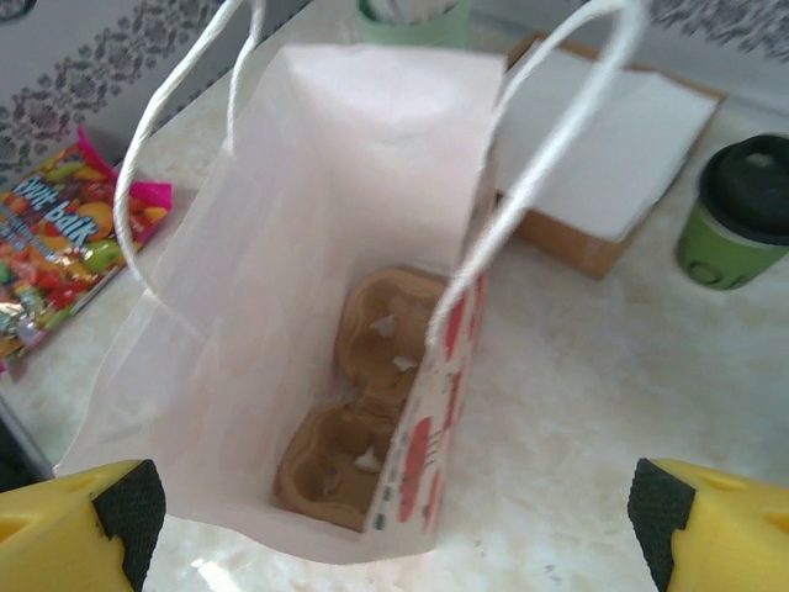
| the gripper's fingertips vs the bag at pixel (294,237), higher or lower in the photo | lower |
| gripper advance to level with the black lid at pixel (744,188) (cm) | 26.0 |
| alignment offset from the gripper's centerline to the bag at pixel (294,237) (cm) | left: 6.1, down: 2.1 |
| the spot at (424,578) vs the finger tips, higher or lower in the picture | lower |
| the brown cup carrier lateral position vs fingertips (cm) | left: 4.7 |
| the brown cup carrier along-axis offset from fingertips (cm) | 22.7 |
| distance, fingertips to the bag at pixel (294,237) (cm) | 22.3 |
